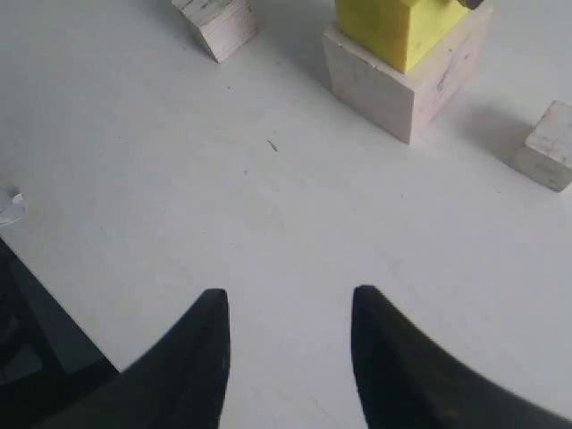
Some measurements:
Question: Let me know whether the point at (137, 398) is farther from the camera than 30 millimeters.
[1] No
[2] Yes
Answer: [2] Yes

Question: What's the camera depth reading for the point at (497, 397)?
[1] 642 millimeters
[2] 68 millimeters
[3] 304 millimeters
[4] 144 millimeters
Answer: [2] 68 millimeters

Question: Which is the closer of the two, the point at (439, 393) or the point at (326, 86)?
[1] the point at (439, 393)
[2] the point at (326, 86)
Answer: [1] the point at (439, 393)

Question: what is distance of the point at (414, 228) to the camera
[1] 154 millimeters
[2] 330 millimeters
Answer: [2] 330 millimeters

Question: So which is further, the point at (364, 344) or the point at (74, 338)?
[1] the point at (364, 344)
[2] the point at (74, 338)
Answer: [2] the point at (74, 338)

